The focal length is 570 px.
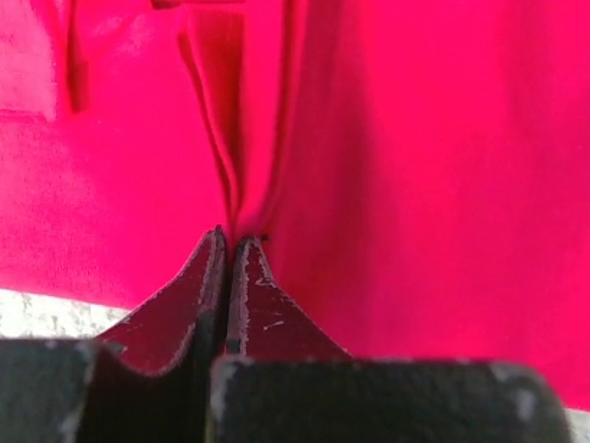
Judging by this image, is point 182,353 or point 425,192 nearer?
point 182,353

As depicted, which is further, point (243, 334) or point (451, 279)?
point (451, 279)

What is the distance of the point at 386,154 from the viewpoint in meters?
0.172

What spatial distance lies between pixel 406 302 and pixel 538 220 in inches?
1.78

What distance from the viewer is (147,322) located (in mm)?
87

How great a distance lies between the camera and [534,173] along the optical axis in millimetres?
165

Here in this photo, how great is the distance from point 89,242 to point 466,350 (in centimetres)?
13.5

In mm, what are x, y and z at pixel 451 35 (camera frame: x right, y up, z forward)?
(46, 55, 165)

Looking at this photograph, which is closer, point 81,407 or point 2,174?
point 81,407

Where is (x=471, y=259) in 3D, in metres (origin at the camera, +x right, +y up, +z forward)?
(0.052, -0.011, 0.172)

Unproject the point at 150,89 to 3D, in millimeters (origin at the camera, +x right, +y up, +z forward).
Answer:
(-50, 45, 188)

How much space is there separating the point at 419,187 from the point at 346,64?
44mm

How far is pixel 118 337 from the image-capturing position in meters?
0.080

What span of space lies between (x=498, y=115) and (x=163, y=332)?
0.122m

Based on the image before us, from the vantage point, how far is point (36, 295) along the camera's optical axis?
0.767 feet

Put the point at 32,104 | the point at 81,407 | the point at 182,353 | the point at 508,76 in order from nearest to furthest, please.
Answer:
1. the point at 81,407
2. the point at 182,353
3. the point at 508,76
4. the point at 32,104

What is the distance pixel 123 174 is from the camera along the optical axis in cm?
19.7

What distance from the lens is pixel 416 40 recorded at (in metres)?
0.167

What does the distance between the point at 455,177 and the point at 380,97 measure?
0.033m

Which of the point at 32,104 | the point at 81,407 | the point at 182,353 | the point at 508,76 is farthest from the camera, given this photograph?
the point at 32,104

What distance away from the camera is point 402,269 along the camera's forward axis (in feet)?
0.577

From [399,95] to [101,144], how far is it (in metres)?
0.105

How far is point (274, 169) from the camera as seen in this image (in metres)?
0.165
